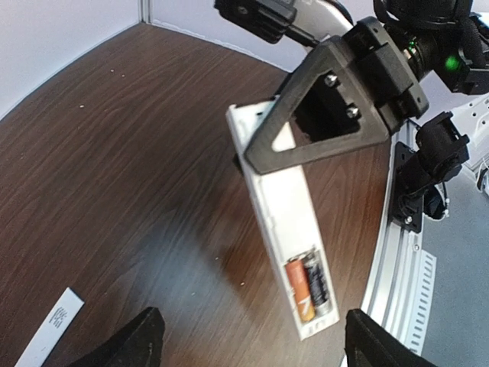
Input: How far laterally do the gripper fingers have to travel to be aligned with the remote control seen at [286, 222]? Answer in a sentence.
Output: Taken left-right from the claw, the remote control seen at [286, 222] is located 1.8 centimetres right.
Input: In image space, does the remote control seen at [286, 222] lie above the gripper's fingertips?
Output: Yes.
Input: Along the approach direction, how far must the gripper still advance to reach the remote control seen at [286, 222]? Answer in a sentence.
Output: Only counting the approach direction, the remote control seen at [286, 222] is forward of the fingertip plane by 5.8 centimetres.
